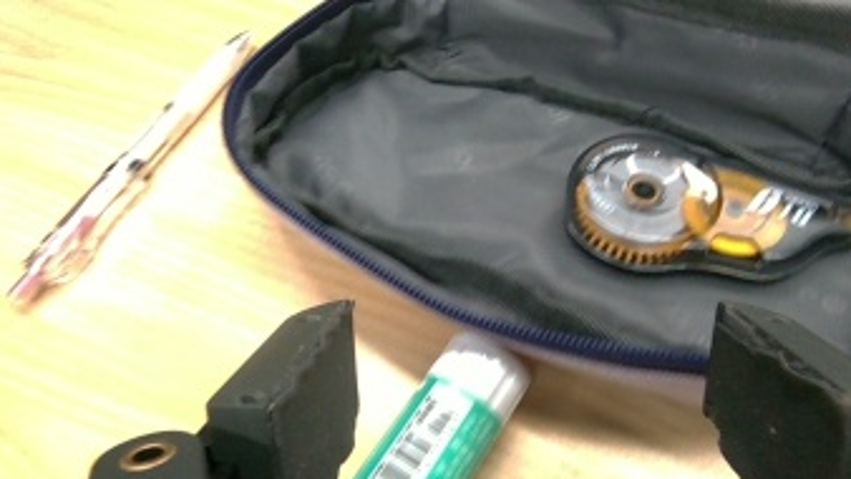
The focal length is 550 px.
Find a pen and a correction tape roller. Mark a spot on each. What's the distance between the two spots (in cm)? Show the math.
Pen: pixel (124, 170), depth ≈ 20.8 cm
Correction tape roller: pixel (713, 207), depth ≈ 16.7 cm
Difference in the image plane ≈ 20.9 cm
Depth difference = 20.8 − 16.7 = 4.1 cm
Total distance = √(difference in the image plane² + depth difference²) = √(20.9² + 4.1²) = 21.3 cm
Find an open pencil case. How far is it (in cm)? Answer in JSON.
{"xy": [371, 165], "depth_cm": 19.3}
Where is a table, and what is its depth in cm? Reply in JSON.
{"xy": [109, 341], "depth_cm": 18.2}
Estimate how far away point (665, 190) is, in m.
0.172
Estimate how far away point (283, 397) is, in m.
0.069
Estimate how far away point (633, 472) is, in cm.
14.9
